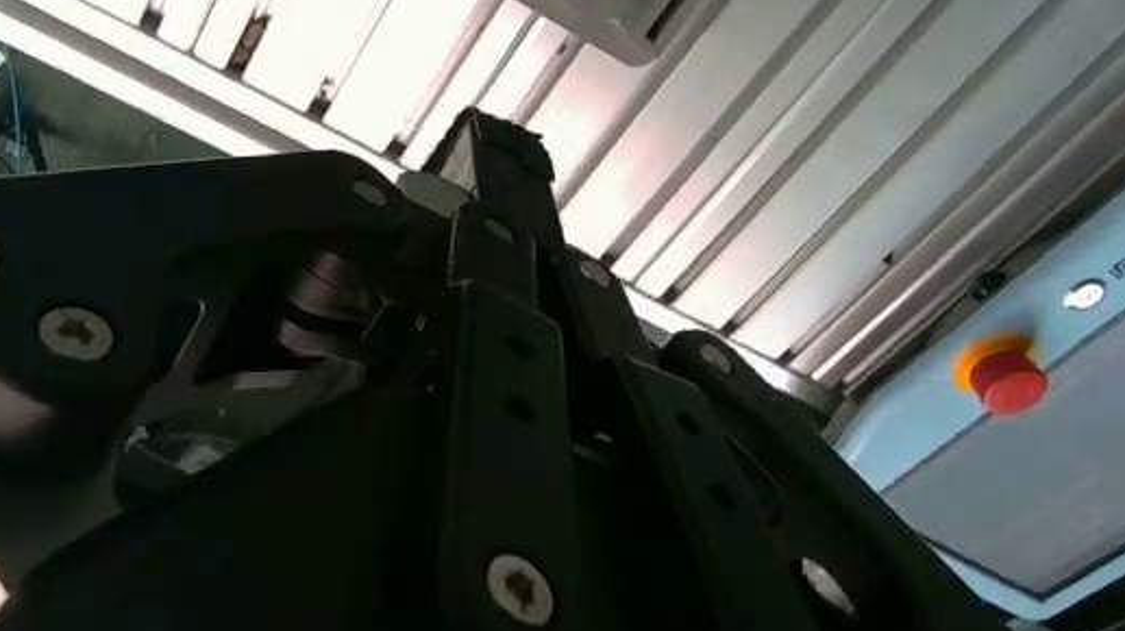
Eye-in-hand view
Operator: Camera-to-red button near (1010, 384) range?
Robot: Somewhere near 390 mm.
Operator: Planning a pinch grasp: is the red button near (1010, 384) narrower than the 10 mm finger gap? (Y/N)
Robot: N
